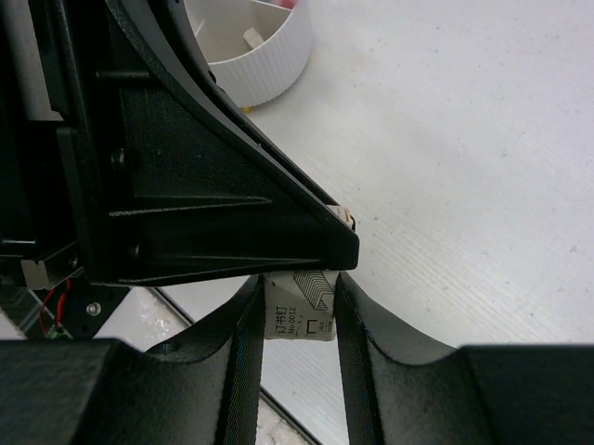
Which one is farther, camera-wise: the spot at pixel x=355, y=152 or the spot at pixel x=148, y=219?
The spot at pixel x=355, y=152.
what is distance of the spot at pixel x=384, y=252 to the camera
Roughly 33.8 centimeters.
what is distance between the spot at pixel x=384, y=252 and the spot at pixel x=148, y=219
Roughly 25.9 centimeters.
